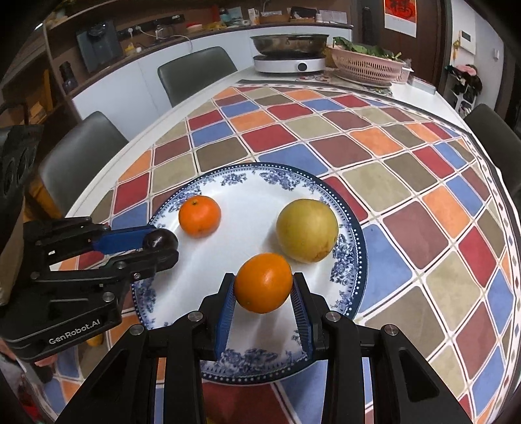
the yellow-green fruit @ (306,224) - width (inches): 1.8
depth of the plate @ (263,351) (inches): 4.8
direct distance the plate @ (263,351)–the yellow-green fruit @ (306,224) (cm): 9.4
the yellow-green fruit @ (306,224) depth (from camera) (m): 0.135
